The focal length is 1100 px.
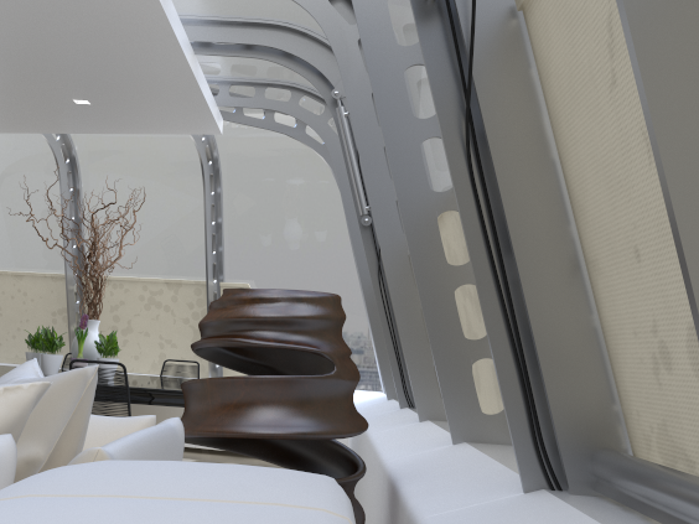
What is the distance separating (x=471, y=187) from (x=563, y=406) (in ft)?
1.92

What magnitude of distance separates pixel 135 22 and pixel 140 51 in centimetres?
61

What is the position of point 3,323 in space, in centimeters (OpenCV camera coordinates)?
(-376, 67, 1171)

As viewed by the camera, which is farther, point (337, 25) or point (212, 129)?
point (212, 129)

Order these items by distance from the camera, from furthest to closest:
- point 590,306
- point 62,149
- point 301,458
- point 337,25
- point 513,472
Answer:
1. point 62,149
2. point 337,25
3. point 301,458
4. point 513,472
5. point 590,306

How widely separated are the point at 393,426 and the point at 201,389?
263cm

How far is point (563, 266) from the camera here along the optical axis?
2693 mm

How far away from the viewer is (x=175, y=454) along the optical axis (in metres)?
2.37

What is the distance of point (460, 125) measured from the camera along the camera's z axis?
280cm

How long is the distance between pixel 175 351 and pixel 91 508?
34.0 ft

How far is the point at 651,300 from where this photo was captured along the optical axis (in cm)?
222

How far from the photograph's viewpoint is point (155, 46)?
690cm

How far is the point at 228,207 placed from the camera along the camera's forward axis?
10.9 m

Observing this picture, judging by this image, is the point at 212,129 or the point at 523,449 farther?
the point at 212,129

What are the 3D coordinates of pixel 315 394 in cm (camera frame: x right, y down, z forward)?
(-11, 41, 342)

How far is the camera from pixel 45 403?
199 centimetres

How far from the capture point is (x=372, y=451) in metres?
5.31

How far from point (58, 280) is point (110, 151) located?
153 cm

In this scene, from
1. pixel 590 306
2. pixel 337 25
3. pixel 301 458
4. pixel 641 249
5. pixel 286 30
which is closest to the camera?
pixel 641 249

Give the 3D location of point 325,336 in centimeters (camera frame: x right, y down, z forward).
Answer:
(-8, 24, 352)

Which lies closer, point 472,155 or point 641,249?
point 641,249

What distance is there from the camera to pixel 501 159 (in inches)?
107

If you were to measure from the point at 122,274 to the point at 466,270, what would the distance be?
7.58 meters
